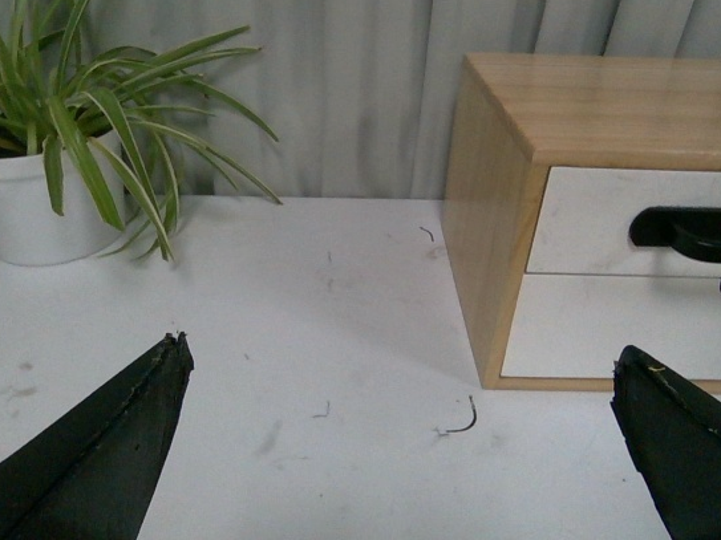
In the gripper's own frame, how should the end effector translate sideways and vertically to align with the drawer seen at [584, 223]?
right: 14.7 cm, down: 10.0 cm

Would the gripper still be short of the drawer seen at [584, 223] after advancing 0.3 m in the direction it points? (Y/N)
N

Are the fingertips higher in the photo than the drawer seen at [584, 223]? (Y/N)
N

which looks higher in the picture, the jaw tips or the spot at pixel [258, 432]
the jaw tips

